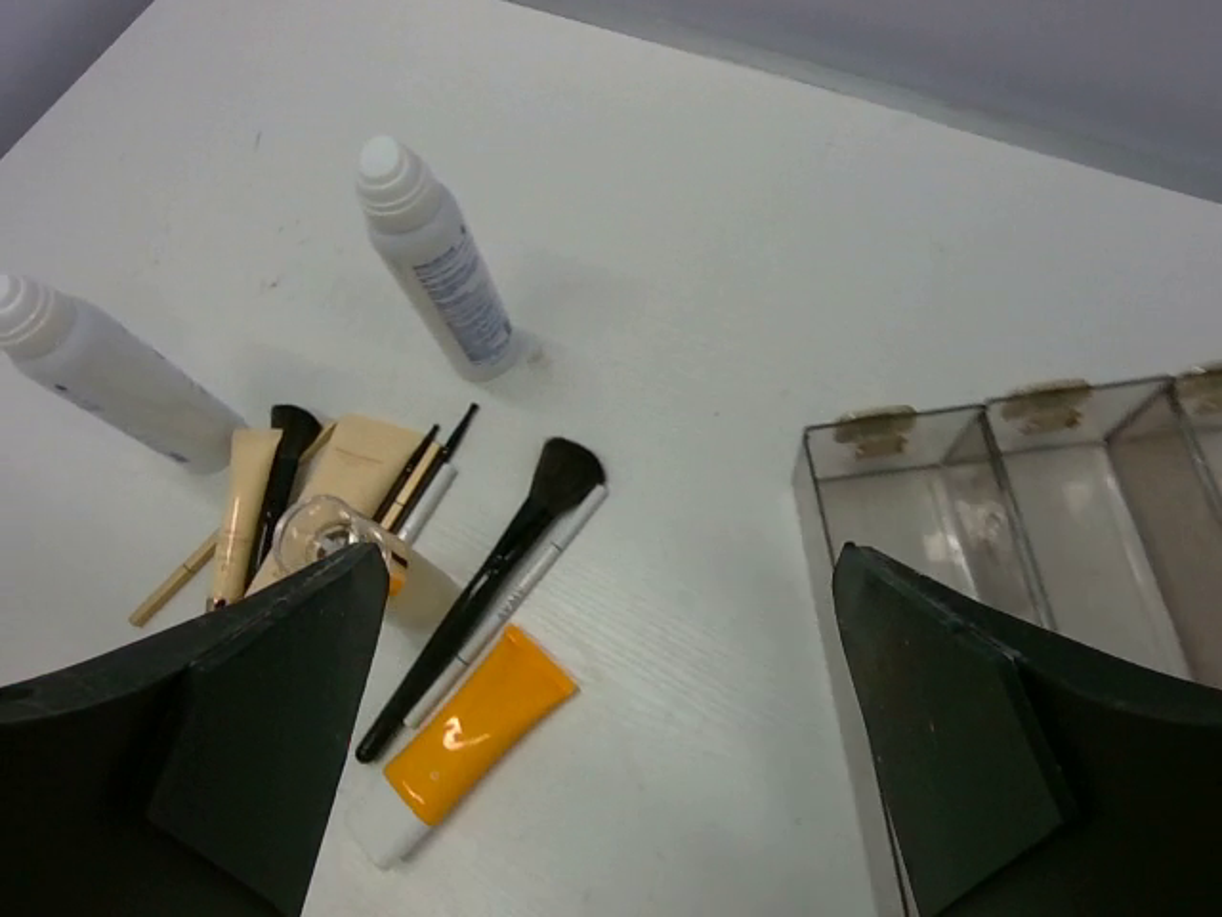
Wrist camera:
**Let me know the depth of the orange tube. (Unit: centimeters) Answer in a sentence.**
I'd estimate 35.1cm.

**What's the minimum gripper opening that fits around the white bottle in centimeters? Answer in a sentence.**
It measures about 4.2cm.

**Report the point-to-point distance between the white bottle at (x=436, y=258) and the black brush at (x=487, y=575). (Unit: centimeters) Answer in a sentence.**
It's about 15.7cm.

